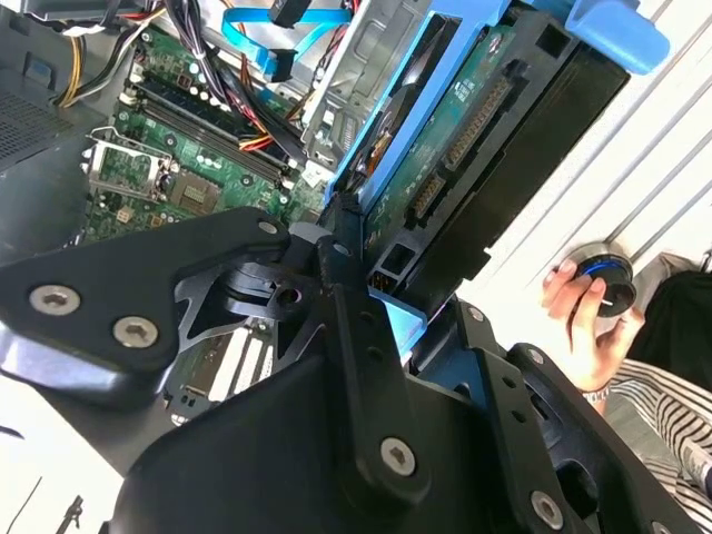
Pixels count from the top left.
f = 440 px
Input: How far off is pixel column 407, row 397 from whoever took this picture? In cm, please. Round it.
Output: 7 cm, roughly.
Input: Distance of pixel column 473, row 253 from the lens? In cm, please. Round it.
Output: Looks like 11 cm.
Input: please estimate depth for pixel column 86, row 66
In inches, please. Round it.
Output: I'd estimate 15 in.
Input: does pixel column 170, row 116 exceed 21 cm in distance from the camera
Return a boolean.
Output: True
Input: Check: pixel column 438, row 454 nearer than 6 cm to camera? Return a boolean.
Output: False
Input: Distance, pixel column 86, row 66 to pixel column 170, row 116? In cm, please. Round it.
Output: I get 8 cm.
